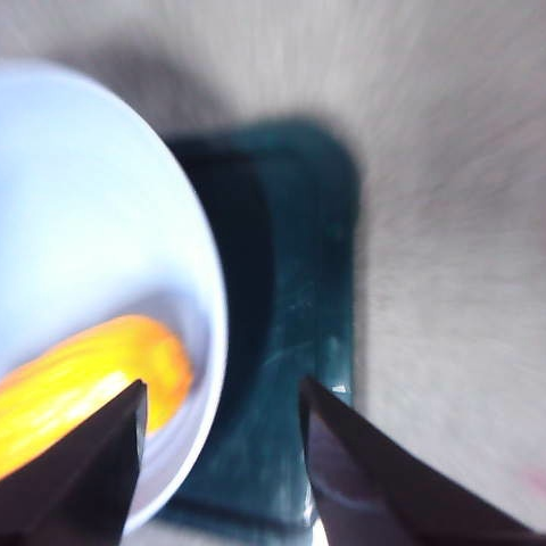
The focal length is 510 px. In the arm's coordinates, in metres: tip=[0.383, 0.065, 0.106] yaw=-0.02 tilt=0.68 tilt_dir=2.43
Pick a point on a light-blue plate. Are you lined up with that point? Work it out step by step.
Light-blue plate: at (9, 205)
Where the gripper would land if lowered straight down: (328, 362)
Error right in the image ≈ -0.155 m
Error up in the image ≈ 0.066 m
Image right, in the arm's axes = (cos(yaw), sin(yaw)) = (cos(-0.02), sin(-0.02)) = (1.000, -0.020)
Image up, in the arm's axes = (-sin(yaw), cos(yaw)) = (0.020, 1.000)
Move = error right × image right + error up × image up = -0.155 × (1.000, -0.020) + 0.066 × (0.020, 1.000) = (-0.154, 0.069) m
New position = tip + move = (0.383, 0.065) + (-0.154, 0.069) = (0.229, 0.134) m
Distance to move = √((-0.154)² + 0.069²) = 0.169 m
Lined up (within 0.02 m)? 0.169 ≥ 0.02, so no
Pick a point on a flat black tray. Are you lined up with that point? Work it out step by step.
Flat black tray: at (292, 320)
Where the gripper would land if lowered straight down: (328, 362)
Error right in the image ≈ -0.013 m
Error up in the image ≈ 0.015 m
Image right, in the arm's axes = (cos(yaw), sin(yaw)) = (cos(-0.02), sin(-0.02)) = (1.000, -0.020)
Image up, in the arm's axes = (-sin(yaw), cos(yaw)) = (0.020, 1.000)
Move = error right × image right + error up × image up = -0.013 × (1.000, -0.020) + 0.015 × (0.020, 1.000) = (-0.013, 0.015) m
New position = tip + move = (0.383, 0.065) + (-0.013, 0.015) = (0.370, 0.080) m
Distance to move = √((-0.013)² + 0.015²) = 0.01985 m
Lined up (within 0.02 m)? 0.01985 < 0.02, so yes
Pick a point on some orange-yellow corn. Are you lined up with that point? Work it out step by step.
Orange-yellow corn: at (59, 396)
Where the gripper would land if lowered straight down: (328, 362)
Error right in the image ≈ -0.084 m
Error up in the image ≈ -0.015 m
Image right, in the arm's axes = (cos(yaw), sin(yaw)) = (cos(-0.02), sin(-0.02)) = (1.000, -0.020)
Image up, in the arm's axes = (-sin(yaw), cos(yaw)) = (0.020, 1.000)
Move = error right × image right + error up × image up = -0.084 × (1.000, -0.020) + (-0.015) × (0.020, 1.000) = (-0.084, -0.013) m
New position = tip + move = (0.383, 0.065) + (-0.084, -0.013) = (0.299, 0.052) m
Distance to move = √((-0.084)² + (-0.013)²) = 0.085 m
Lined up (within 0.02 m)? 0.085 ≥ 0.02, so no
